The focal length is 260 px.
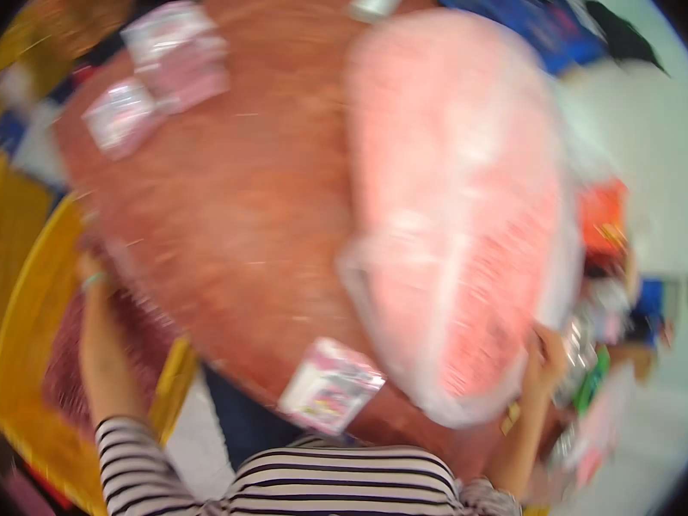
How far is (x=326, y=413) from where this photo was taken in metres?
0.275

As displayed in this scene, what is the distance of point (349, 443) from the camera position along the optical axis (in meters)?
0.306

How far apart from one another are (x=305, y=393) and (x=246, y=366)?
7.5 centimetres

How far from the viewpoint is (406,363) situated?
10.78 inches

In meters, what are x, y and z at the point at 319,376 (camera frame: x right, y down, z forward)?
(-0.028, 0.135, 0.278)

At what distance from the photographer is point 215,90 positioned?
25.5 cm

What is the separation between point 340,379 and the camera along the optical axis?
28.7 centimetres

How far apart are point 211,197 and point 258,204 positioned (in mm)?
56

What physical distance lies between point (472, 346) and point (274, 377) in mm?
275

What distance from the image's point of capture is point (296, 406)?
271 millimetres

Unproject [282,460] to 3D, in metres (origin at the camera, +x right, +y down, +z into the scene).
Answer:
(-0.067, 0.224, 0.222)

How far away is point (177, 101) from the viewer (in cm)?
23.6

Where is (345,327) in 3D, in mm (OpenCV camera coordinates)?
(2, 80, 294)

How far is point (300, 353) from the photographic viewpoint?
29.0cm

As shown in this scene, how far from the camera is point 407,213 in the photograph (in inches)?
9.23
